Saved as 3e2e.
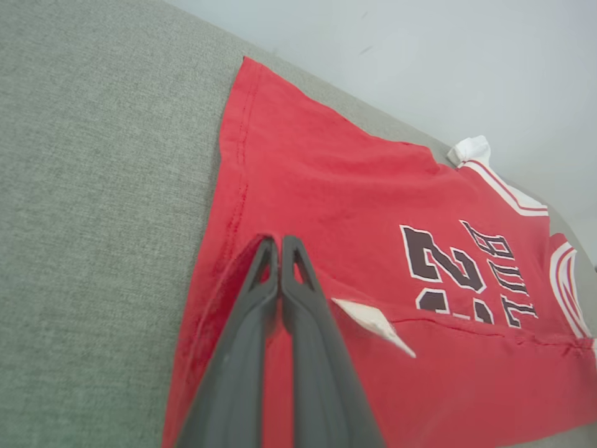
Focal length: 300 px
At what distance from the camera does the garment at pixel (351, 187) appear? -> Around 23.3 centimeters
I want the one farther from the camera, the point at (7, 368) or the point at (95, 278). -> The point at (95, 278)
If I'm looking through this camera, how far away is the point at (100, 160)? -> Around 13.6 centimeters
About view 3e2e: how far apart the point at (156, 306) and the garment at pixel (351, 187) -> Around 16.2 centimeters
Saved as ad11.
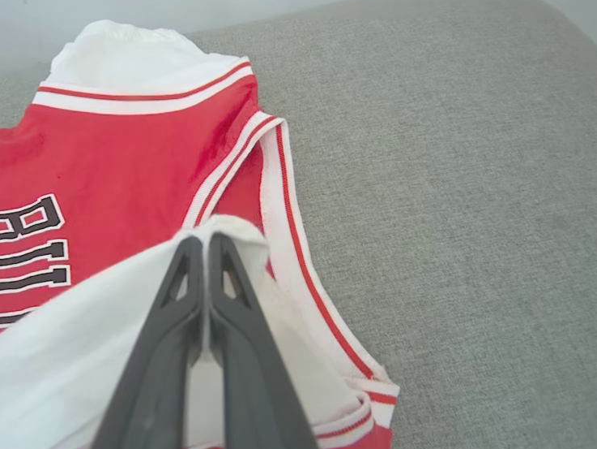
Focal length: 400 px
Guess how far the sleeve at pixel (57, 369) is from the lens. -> Around 11.1 centimeters
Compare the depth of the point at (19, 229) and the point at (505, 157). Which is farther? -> The point at (505, 157)
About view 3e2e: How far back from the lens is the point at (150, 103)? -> Around 16.8 centimeters
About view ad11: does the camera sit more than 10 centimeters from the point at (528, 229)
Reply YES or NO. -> YES
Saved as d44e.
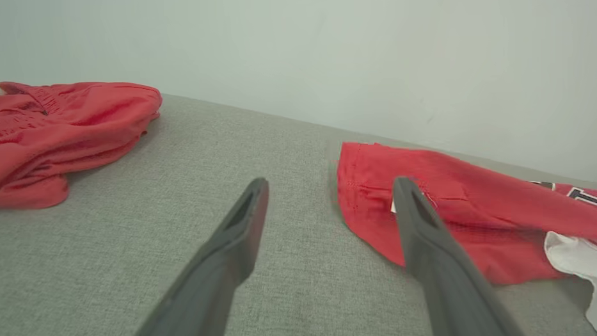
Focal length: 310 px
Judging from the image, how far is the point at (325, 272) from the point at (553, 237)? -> Around 23.0 centimeters
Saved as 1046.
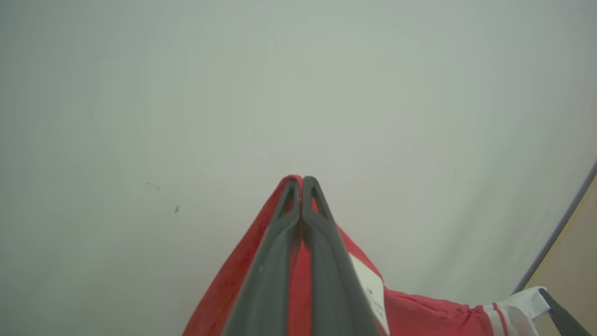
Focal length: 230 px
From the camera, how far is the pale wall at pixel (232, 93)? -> Around 24.9 centimeters
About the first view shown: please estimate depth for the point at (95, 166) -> Around 13.4 centimeters
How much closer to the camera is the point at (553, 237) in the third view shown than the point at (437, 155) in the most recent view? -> 12.1 centimeters
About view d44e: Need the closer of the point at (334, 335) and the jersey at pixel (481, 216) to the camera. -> The point at (334, 335)
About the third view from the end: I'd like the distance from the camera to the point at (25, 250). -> Around 19.7 centimeters
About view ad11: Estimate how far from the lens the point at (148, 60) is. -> Around 27.5 centimeters
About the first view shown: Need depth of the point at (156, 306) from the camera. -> Around 12.1 centimeters
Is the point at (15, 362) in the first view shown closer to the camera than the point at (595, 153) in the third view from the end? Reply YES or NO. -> YES
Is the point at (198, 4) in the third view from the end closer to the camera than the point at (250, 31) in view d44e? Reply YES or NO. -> YES
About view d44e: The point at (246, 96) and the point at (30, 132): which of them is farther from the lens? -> The point at (246, 96)
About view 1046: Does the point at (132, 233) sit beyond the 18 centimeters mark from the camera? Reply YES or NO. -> YES
